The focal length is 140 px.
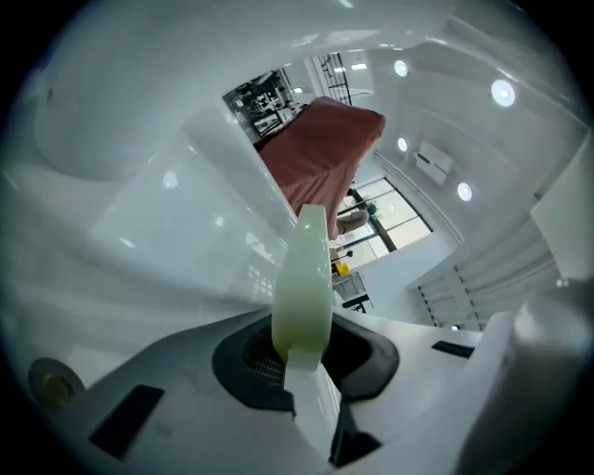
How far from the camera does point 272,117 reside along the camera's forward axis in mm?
2883

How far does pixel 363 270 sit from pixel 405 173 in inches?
168.08

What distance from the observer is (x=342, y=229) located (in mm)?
2343

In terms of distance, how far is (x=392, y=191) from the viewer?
515.8 centimetres

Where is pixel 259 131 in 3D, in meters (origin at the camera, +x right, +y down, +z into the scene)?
(-1.056, -2.804, 3.119)

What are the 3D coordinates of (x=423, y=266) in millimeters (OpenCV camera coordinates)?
(3857, 924, 3468)

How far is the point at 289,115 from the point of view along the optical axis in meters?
3.023

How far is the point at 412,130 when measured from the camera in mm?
3557

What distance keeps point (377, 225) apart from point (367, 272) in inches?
72.69

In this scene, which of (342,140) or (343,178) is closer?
(342,140)

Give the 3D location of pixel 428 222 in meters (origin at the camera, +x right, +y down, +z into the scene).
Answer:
(4.727, -0.546, 4.061)

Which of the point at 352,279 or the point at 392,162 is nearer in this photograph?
the point at 352,279

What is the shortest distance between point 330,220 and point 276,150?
0.405m

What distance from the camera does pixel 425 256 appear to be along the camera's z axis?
355.4 cm

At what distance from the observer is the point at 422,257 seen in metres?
3.585

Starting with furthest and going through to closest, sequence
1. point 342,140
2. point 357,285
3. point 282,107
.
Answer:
point 357,285
point 282,107
point 342,140

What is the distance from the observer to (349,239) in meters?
4.788

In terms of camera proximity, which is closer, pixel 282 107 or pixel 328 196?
pixel 328 196

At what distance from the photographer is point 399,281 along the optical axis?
11.762ft

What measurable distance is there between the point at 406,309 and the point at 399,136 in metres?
6.377

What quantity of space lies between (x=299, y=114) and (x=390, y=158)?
22.654ft

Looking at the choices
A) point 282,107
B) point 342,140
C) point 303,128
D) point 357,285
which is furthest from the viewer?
point 357,285

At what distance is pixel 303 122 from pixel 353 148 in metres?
0.256
